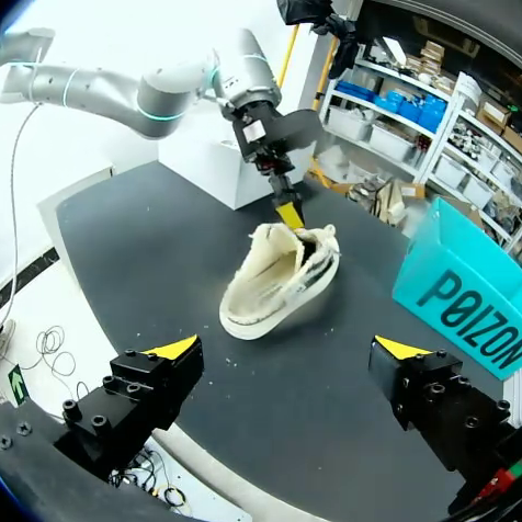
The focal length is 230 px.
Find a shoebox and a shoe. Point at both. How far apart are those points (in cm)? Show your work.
Shoebox: pixel (474, 307), depth ≈ 31.6 cm
Shoe: pixel (265, 287), depth ≈ 34.2 cm
Difference across the image ≈ 37.9 cm
Depth difference = 34.2 − 31.6 = 2.6 cm
Total distance = √(difference across the image² + depth difference²) = √(37.9² + 2.6²) = 38.0 cm
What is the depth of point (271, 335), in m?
0.322
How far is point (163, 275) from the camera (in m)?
0.343
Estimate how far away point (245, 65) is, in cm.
24.4
